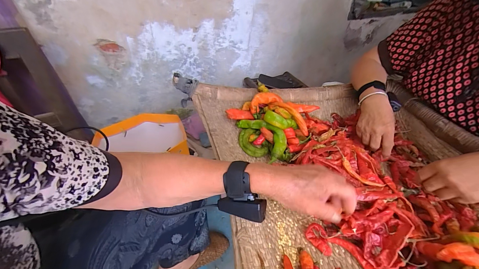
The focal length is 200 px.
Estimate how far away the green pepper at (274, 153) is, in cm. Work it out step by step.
Edges: (241, 119), (278, 158)
Actual span ≈ 12.8 cm
Span in pixels = √((278 - 241)² + (158 - 119)²) = 54 px
Distance from the camera = focal length × actual span / span in pixels = 200 × 12.8 / 54 = 47.4 cm
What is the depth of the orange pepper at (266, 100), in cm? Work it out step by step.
Edges: (250, 111), (281, 98)
Actual span ≈ 8.4 cm
Span in pixels = √((281 - 250)² + (111 - 98)²) = 34 px
Distance from the camera = focal length × actual span / span in pixels = 200 × 8.4 / 34 = 49.4 cm
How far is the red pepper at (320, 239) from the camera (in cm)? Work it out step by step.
Edges: (306, 227), (331, 253)
Actual span ≈ 6.0 cm
Span in pixels = √((331 - 306)² + (253 - 227)²) = 36 px
Distance from the camera = focal length × actual span / span in pixels = 200 × 6.0 / 36 = 33.3 cm
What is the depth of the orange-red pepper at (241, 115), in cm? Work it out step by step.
Edges: (226, 114), (252, 114)
Actual span ≈ 6.5 cm
Span in pixels = 252 - 226 = 26 px
Distance from the camera = focal length × actual span / span in pixels = 200 × 6.5 / 26 = 50.0 cm
